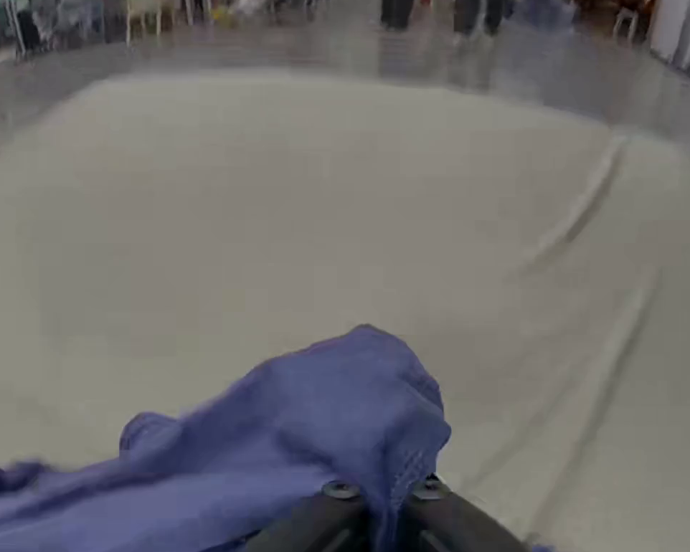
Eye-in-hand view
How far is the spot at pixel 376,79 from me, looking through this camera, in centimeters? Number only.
101.4
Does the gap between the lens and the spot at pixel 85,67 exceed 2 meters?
Yes.
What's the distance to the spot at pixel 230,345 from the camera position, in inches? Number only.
17.1
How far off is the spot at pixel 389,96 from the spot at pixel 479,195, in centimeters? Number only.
45.0
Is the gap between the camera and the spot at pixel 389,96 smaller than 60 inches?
Yes.
